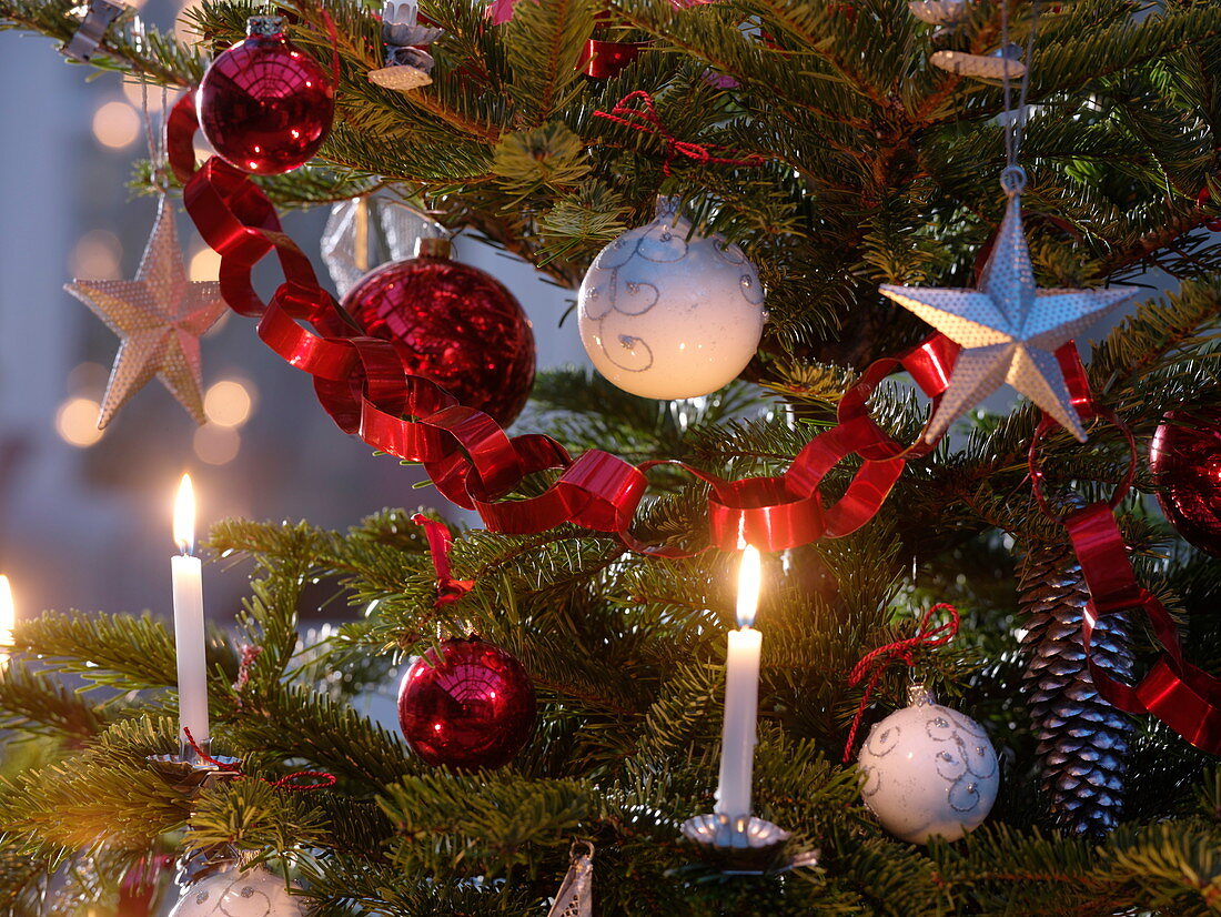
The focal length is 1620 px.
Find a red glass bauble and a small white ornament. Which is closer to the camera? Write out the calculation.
Red glass bauble: pixel (451, 328), depth: about 71.8 cm
Small white ornament: pixel (669, 310), depth: about 64.4 cm
Comparison: 64.4 < 71.8
Closer: small white ornament
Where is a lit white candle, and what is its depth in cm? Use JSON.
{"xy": [190, 620], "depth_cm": 63.9}
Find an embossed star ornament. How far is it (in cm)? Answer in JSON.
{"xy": [1009, 329], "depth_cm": 57.3}
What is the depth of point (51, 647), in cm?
74.5
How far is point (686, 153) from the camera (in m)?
0.64
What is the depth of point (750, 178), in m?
0.68
